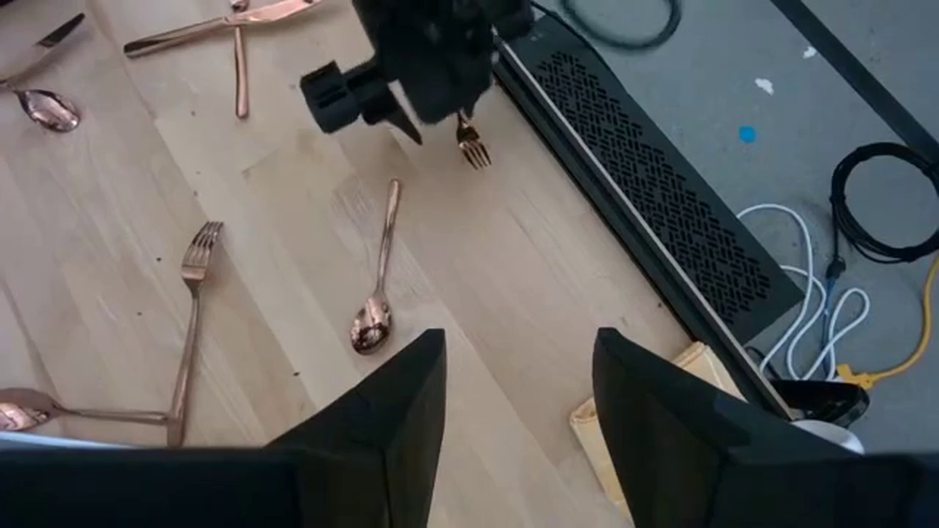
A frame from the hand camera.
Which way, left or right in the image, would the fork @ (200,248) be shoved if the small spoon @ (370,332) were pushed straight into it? left
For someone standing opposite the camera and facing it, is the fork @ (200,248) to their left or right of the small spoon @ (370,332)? right
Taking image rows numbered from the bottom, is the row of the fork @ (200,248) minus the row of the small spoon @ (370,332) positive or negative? positive
